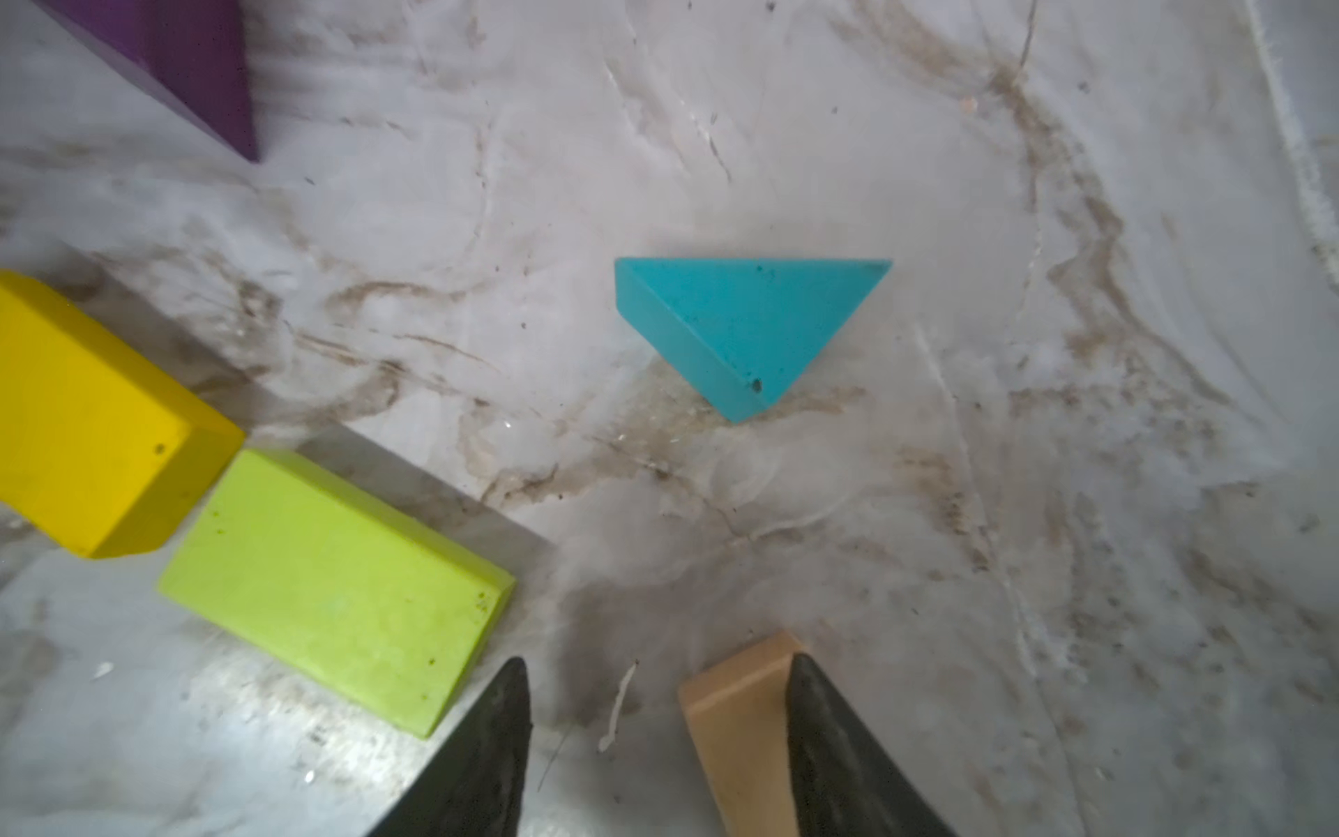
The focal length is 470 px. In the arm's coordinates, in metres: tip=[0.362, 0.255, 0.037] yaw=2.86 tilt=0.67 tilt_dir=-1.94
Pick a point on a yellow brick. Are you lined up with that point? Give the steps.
Yellow brick: pixel (114, 446)
Where the gripper would land if lowered straight down: (658, 662)
Error right in the picture ≈ -0.108 m
Error up in the picture ≈ 0.043 m
Picture right, in the arm's axes = (cos(yaw), sin(yaw)) = (cos(2.86), sin(2.86)) = (-0.961, 0.278)
Picture up, in the arm's axes = (-sin(yaw), cos(yaw)) = (-0.278, -0.961)
Move = error right × picture right + error up × picture up = -0.108 × (-0.961, 0.278) + 0.043 × (-0.278, -0.961) = (0.092, -0.071) m
Target = tip + move = (0.362, 0.255) + (0.092, -0.071) = (0.454, 0.184) m
Length of the move = √(0.092² + (-0.071)²) = 0.116 m
Lined up (within 0.02 m)? 0.116 ≥ 0.02, so no
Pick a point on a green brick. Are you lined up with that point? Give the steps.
Green brick: pixel (300, 565)
Where the gripper would land if lowered straight down: (658, 662)
Error right in the picture ≈ -0.072 m
Error up in the picture ≈ 0.022 m
Picture right, in the arm's axes = (cos(yaw), sin(yaw)) = (cos(2.86), sin(2.86)) = (-0.961, 0.278)
Picture up, in the arm's axes = (-sin(yaw), cos(yaw)) = (-0.278, -0.961)
Move = error right × picture right + error up × picture up = -0.072 × (-0.961, 0.278) + 0.022 × (-0.278, -0.961) = (0.063, -0.041) m
Target = tip + move = (0.362, 0.255) + (0.063, -0.041) = (0.425, 0.214) m
Length of the move = √(0.063² + (-0.041)²) = 0.075 m
Lined up (within 0.02 m)? 0.075 ≥ 0.02, so no
